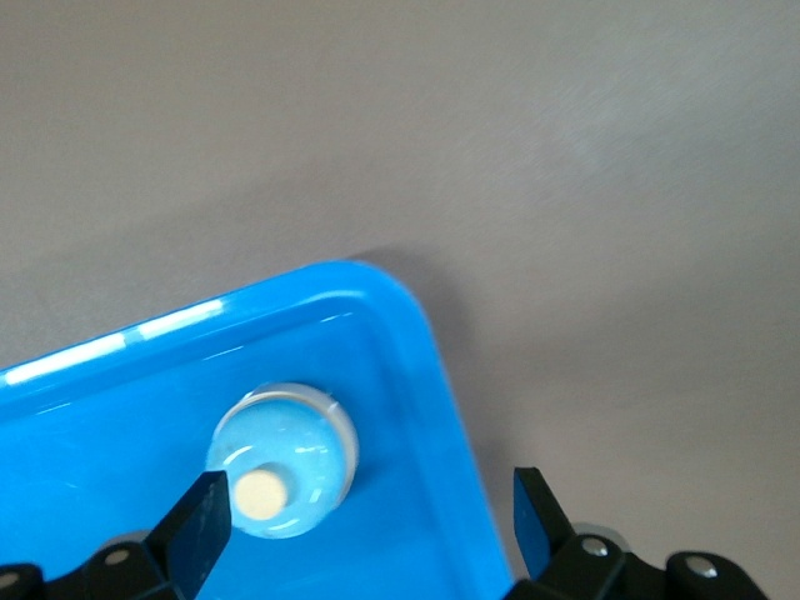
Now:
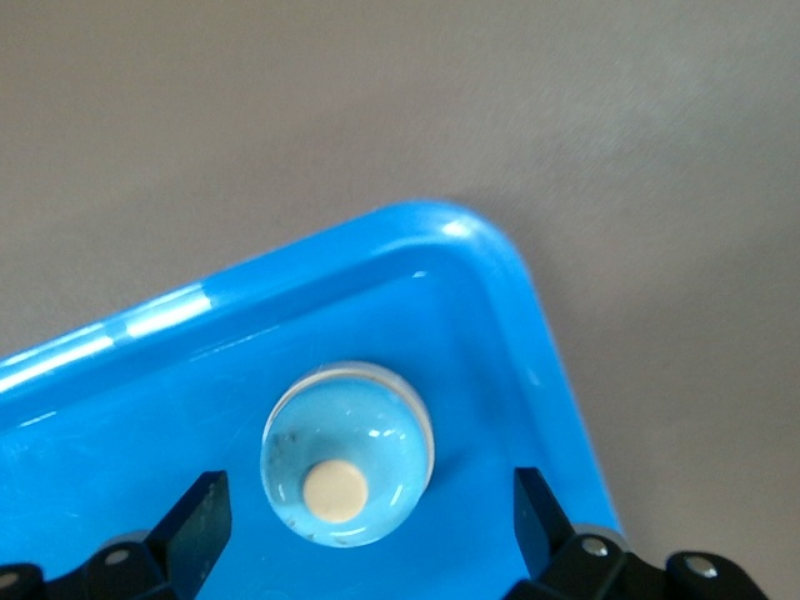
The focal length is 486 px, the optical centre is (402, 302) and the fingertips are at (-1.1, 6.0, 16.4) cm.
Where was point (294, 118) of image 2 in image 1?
[250, 174]
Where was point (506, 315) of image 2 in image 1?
[408, 358]
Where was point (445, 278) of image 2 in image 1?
[363, 321]
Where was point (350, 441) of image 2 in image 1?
[277, 455]
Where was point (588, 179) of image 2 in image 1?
[499, 238]
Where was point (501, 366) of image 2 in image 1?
[408, 395]
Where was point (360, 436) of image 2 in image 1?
[287, 451]
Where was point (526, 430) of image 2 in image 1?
[427, 447]
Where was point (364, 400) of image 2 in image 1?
[294, 420]
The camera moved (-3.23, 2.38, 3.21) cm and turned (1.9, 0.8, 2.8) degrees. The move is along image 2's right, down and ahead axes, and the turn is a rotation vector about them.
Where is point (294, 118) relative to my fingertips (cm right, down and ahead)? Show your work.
In image 1: (250, 174)
Lens distortion: small
Without the rotation = (250, 174) rotated by (-1.9, -0.8, -2.8) degrees = (238, 198)
Disparity in y = 198 - 118 = 80 px
Pixels from centre = 198 - 302 = -104 px
Depth = (focal length * move down - pixels from centre * move ahead) / disparity = (486 * 2.38 - (-104) * 3.21) / 80 = (1156.68 - (-333.84)) / 80 = 1490.52 / 80 = 18.6 cm
Right of the camera = (x - centre x) * depth / focal length = (294 - 402) * 18.6 / 486 = -4.1 cm
Down from the camera = (y - centre y) * depth / focal length = (118 - 302) * 18.6 / 486 = -7.0 cm
Offset = (right, down, depth) - fingertips = (-4.1, -7.0, 18.6) - (-1.1, 6.0, 16.4) = (-3.0, -13.0, 2.2) cm
If I closed now, would that point be between the fingertips? no
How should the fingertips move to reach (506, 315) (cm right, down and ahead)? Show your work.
In image 1: (408, 358)
Lens distortion: small
Without the rotation = (408, 358) rotated by (-1.9, -0.8, -2.8) degrees = (404, 374)
Disparity in x = 404 - 506 = -102 px
Pixels from centre = 404 - 402 = 2 px
Depth = (focal length * move right - pixels from centre * move ahead) / disparity = (486 * (-3.23) - 2 * 3.21) / (-102) = (-1569.78 - 6.42) / (-102) = -1576.2 / (-102) = 15.5 cm
Right of the camera = (x - centre x) * depth / focal length = (506 - 402) * 15.5 / 486 = 3.3 cm
Down from the camera = (y - centre y) * depth / focal length = (315 - 302) * 15.5 / 486 = 0.4 cm
Offset = (right, down, depth) - fingertips = (3.3, 0.4, 15.5) - (-1.1, 6.0, 16.4) = (4.4, -5.6, -0.9) cm
If I closed now, would that point be between the fingertips? no
